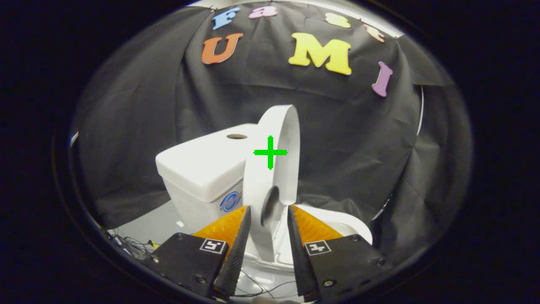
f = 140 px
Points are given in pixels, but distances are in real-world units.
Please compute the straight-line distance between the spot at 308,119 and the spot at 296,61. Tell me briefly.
Just about 440mm.

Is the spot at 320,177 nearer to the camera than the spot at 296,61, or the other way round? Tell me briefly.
Going with the spot at 296,61.

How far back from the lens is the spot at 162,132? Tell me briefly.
Estimated at 761mm.

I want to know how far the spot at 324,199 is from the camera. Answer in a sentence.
I'd estimate 1030mm.

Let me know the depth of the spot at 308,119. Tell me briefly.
Looks like 807mm.

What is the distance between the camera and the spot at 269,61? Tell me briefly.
Approximately 655mm.

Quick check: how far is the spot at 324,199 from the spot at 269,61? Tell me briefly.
~1240mm

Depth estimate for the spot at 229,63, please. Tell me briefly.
Estimated at 683mm.

